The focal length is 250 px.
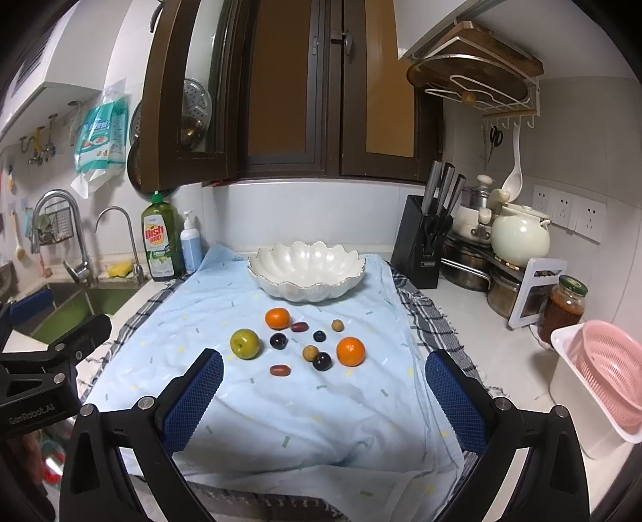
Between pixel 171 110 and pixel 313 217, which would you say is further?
pixel 313 217

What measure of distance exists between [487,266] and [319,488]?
2.052 ft

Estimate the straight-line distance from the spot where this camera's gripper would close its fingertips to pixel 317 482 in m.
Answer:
0.18

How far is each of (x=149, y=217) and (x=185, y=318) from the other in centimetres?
32.0

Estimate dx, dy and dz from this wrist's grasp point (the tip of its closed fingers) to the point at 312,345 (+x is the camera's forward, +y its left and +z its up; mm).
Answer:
(248, 20, -72)

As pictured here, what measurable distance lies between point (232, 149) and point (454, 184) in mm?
602

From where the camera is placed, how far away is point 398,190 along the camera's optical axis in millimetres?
691

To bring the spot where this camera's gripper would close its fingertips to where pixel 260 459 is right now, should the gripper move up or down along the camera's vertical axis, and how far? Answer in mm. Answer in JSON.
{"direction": "down", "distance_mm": 164}

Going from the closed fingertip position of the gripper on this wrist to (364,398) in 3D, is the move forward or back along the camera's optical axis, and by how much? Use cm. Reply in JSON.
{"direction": "forward", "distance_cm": 17.0}

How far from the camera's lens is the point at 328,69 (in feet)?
1.87

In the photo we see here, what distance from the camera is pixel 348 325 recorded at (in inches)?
17.98

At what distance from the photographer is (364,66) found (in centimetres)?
56.8

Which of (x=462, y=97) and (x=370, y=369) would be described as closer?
(x=370, y=369)

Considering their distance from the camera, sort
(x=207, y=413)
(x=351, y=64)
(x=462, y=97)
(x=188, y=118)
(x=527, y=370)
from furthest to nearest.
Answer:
(x=351, y=64), (x=188, y=118), (x=462, y=97), (x=527, y=370), (x=207, y=413)

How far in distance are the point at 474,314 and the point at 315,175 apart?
62.1 cm

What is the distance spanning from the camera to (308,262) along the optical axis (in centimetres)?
69.6

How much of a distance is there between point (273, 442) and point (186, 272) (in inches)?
22.96

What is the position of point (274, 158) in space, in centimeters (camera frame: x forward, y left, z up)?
(75.7, 16.9, 39.5)

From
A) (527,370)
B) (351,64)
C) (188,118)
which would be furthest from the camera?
(351,64)

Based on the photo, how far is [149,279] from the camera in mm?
645

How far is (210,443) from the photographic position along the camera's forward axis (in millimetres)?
217

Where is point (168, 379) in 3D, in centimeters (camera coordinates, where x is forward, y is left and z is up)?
(29.6, 23.7, -15.6)

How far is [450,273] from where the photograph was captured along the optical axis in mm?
649

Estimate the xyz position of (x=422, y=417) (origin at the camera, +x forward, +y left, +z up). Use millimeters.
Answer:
(262, -126, -181)

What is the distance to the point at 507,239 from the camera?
0.42 m

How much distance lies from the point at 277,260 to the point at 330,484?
22.30 inches

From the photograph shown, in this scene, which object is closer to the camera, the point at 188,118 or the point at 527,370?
the point at 527,370
